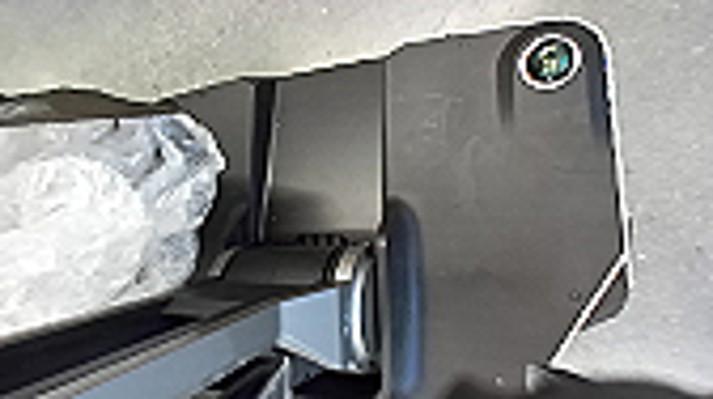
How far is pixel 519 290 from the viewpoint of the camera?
0.369m

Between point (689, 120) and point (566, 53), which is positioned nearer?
point (566, 53)

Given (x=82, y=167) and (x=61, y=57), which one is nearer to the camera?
(x=82, y=167)

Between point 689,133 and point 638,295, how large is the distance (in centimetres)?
25.0

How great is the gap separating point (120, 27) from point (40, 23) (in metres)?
0.329

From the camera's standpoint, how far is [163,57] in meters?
0.920

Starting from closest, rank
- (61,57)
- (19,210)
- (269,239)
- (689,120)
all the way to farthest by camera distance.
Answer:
(19,210) < (269,239) < (689,120) < (61,57)

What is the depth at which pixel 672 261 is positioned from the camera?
566 mm

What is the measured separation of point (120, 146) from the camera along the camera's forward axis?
0.326 meters

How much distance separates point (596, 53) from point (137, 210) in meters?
0.441

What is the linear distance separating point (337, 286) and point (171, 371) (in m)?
0.159

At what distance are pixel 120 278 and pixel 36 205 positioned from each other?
0.082m

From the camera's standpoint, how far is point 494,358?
36.6cm

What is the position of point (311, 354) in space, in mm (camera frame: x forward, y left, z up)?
(308, 35, -125)

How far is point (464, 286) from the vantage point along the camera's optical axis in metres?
0.384

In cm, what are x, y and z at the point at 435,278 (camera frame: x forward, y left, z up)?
(39.3, -8.1, -8.1)

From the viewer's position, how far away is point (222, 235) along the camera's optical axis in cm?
50.1

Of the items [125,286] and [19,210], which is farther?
[125,286]

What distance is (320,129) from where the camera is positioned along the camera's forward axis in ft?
1.734

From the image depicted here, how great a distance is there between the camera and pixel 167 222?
0.388m

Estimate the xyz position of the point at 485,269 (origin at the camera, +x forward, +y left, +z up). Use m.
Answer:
(0.381, -0.129, -0.070)

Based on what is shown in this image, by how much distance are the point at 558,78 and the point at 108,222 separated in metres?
0.422

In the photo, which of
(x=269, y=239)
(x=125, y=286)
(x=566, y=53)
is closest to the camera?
(x=125, y=286)
